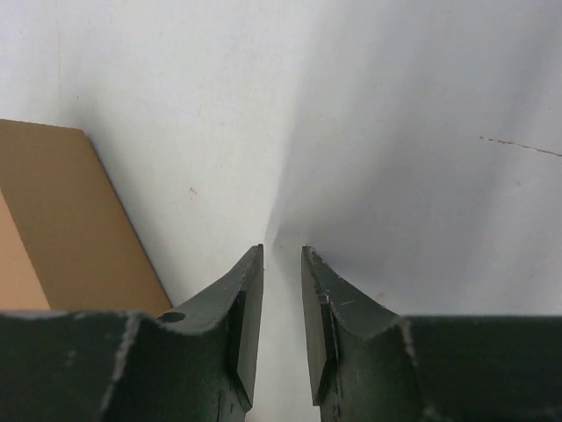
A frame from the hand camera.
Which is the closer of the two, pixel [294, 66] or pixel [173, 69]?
pixel [294, 66]
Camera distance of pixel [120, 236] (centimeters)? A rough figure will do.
20
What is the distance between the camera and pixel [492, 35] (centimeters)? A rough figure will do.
11
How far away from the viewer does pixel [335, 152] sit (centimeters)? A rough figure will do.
14
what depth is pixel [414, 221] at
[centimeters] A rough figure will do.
13
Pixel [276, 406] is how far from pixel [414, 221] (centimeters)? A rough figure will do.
12
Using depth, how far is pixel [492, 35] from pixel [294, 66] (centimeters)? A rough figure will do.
7
